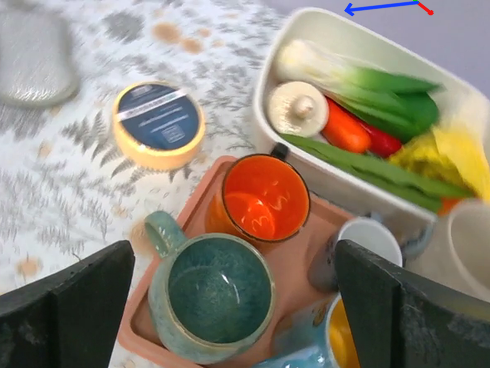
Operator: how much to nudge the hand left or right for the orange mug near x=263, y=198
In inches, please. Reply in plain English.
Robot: The left/right displacement of the orange mug near x=263, y=198 relative to the tool tip is 1.3 inches right.
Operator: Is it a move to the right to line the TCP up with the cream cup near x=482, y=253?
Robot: yes
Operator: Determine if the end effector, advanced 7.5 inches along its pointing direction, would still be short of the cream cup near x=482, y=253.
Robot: no
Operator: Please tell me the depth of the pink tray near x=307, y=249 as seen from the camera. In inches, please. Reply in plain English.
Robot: The distance from the camera to the pink tray near x=307, y=249 is 16.4 inches.
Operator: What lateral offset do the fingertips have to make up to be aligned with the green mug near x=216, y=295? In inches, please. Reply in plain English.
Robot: I need to move sideways to line up with the green mug near x=216, y=295, and the move is 0.7 inches left.
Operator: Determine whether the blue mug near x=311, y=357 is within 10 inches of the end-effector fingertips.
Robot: yes
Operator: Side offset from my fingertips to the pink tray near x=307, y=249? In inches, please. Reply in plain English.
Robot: Measured left/right from the fingertips, the pink tray near x=307, y=249 sits 3.3 inches right.
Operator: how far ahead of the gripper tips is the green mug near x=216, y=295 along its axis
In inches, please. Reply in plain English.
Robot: The forward offset of the green mug near x=216, y=295 from the gripper's fingertips along the gripper's pointing direction is 3.1 inches.
